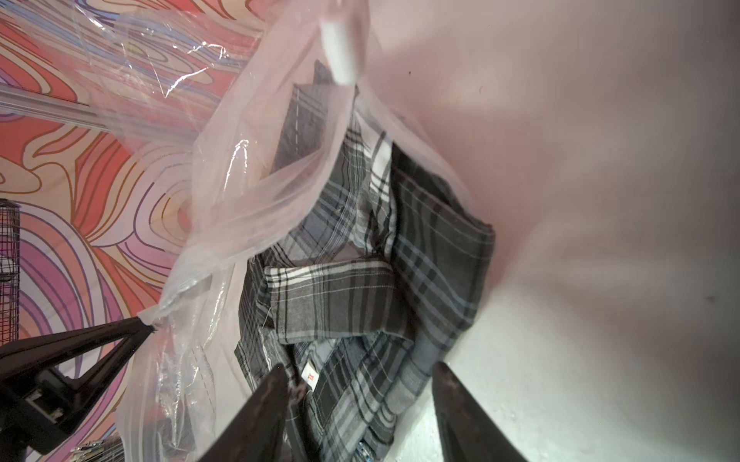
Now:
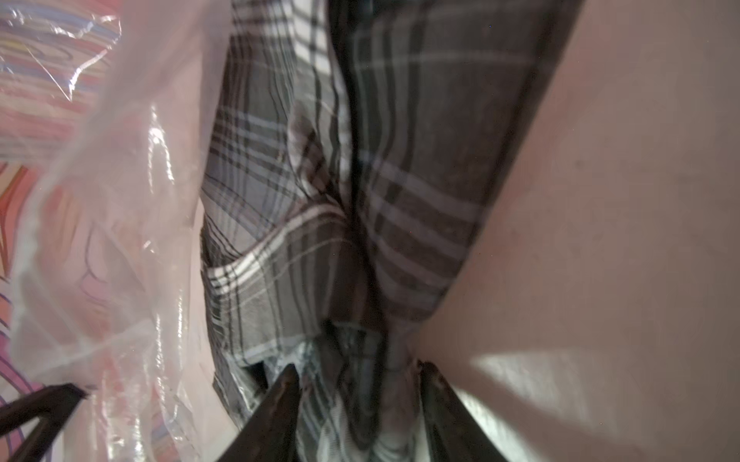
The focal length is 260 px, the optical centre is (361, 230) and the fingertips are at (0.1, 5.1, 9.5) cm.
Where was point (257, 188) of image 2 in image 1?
[317, 223]
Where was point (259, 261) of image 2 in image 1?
[313, 275]
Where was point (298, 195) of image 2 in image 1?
[354, 243]
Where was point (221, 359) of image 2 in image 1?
[252, 334]
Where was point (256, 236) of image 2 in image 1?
[309, 256]
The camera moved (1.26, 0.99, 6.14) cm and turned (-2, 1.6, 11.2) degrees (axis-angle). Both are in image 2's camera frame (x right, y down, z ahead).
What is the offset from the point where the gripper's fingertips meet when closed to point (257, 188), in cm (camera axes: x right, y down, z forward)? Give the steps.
Match in image 1: (317, 223)
Lens distortion: small
Without the rotation = (317, 223) rotated by (2, -1.6, -11.2) degrees = (308, 223)
Disparity in x = 308 - 257 = 51 px
Pixels from centre = 308 - 361 = -53 px
Depth = (focal length * move right - pixels from centre * move ahead) / disparity = (260 * 1.26 - (-53) * 6.14) / 51 = (327.6 - (-325.42)) / 51 = 653.02 / 51 = 12.8 cm
Right of the camera = (x - centre x) * depth / focal length = (257 - 361) * 12.8 / 260 = -5.1 cm
Down from the camera = (y - centre y) * depth / focal length = (188 - 230) * 12.8 / 260 = -2.1 cm
Offset = (right, down, depth) - fingertips = (-5.1, -2.1, 12.8) - (0.1, 5.1, 9.5) = (-5.2, -7.2, 3.3) cm
Between the fingers? no
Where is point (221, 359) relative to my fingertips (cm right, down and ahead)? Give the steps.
Match in image 1: (252, 334)
Lens distortion: small
Without the rotation = (252, 334) rotated by (2, -1.6, -11.2) degrees = (267, 344)
Disparity in x = 267 - 221 = 46 px
Pixels from centre = 267 - 361 = -94 px
Depth = (focal length * move right - pixels from centre * move ahead) / disparity = (260 * 1.26 - (-94) * 6.14) / 46 = (327.6 - (-577.16)) / 46 = 904.76 / 46 = 19.7 cm
Right of the camera: about -10.6 cm
Down from the camera: about 9.1 cm
Offset = (right, down, depth) - fingertips = (-10.6, 9.1, 19.7) - (0.1, 5.1, 9.5) = (-10.7, 4.0, 10.2) cm
Between the fingers? no
